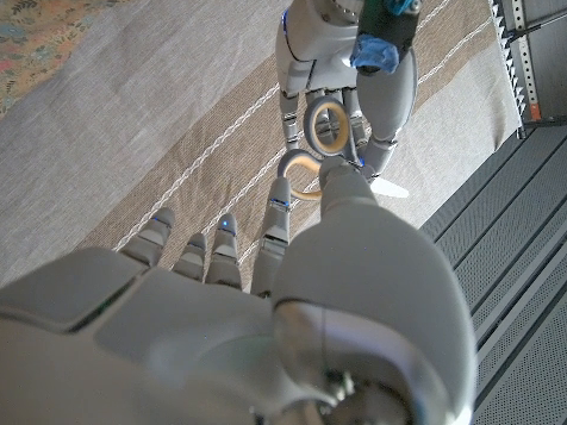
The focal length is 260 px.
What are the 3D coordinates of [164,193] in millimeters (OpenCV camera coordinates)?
(-246, -36, 536)

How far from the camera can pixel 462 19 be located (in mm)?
727

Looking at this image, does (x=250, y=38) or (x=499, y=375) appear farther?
(x=499, y=375)

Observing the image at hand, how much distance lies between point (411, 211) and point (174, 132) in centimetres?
66.1

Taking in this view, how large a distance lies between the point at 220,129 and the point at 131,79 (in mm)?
180

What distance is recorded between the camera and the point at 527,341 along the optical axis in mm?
1056

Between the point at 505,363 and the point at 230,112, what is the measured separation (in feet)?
4.254

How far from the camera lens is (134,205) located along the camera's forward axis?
1.691 feet

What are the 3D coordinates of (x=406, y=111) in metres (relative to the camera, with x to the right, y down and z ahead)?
(0.093, -0.071, 0.209)

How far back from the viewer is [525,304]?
1.147 meters

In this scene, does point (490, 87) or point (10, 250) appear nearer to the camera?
point (10, 250)

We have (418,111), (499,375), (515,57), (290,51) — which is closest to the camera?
(290,51)

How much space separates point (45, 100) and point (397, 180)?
0.790 meters

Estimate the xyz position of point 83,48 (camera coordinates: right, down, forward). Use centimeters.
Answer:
(-34.9, -26.5, 45.3)

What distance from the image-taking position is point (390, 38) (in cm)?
13.2

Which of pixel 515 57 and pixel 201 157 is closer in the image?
pixel 201 157

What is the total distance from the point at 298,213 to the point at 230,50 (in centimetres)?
35.6

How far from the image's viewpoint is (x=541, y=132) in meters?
1.768

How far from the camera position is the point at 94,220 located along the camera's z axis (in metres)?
0.490

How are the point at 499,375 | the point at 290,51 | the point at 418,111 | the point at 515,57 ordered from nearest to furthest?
the point at 290,51 < the point at 418,111 < the point at 499,375 < the point at 515,57

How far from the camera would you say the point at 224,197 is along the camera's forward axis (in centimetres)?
58.1

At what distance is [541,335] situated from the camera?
1.045m

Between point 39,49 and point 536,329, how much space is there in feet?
5.288
